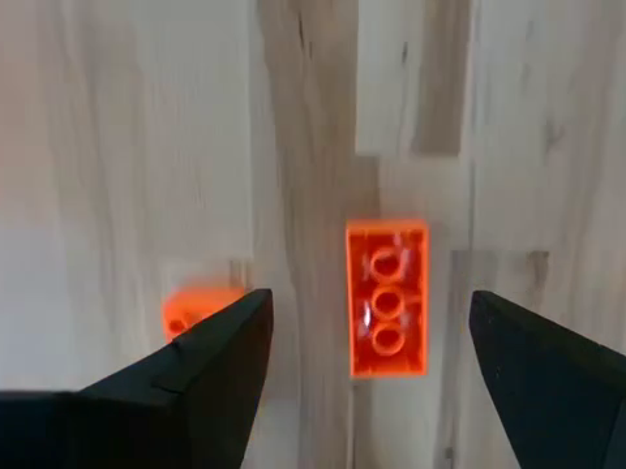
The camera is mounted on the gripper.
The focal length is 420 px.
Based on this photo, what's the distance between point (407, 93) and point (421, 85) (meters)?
0.006 meters.
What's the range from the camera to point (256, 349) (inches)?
3.6 inches.
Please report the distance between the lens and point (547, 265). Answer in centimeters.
18.0 centimeters.
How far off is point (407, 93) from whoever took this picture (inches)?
6.7 inches.
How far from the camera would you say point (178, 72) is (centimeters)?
17.5 centimeters.
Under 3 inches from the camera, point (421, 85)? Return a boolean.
False
